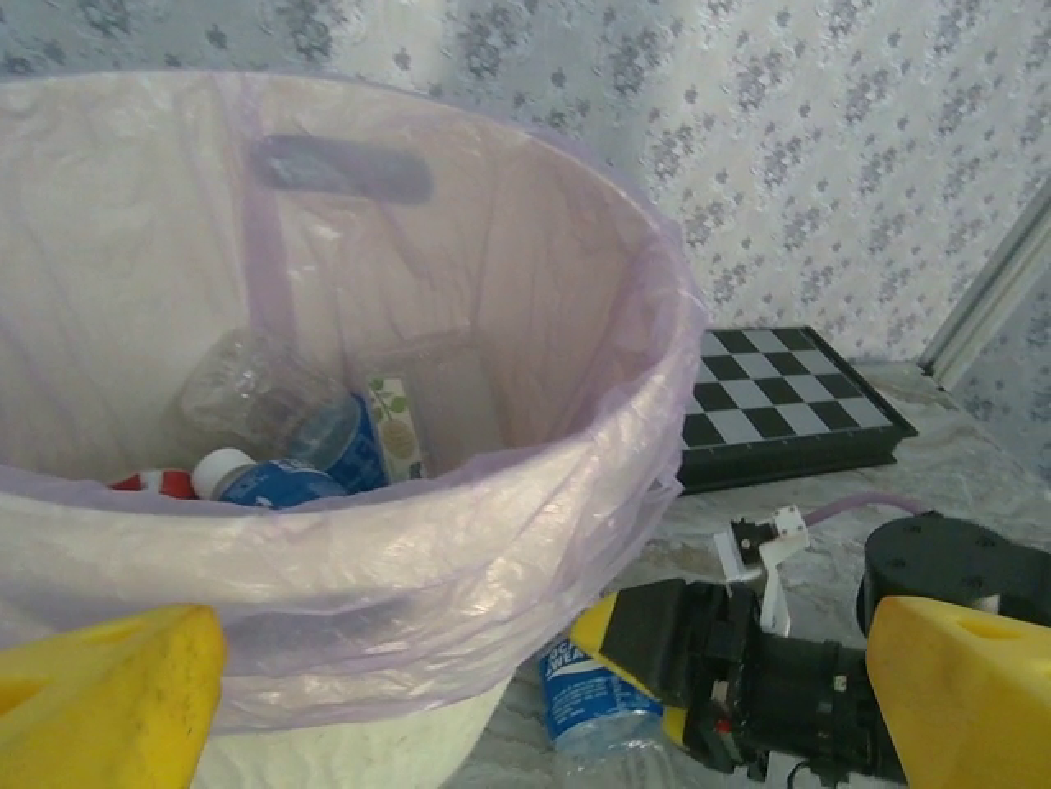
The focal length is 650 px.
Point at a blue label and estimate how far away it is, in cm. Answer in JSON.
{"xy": [275, 484], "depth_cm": 28.1}
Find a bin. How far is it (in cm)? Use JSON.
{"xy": [184, 206], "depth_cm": 30.5}
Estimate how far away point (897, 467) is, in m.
0.65
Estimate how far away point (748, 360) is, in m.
0.67
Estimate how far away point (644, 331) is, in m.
0.21
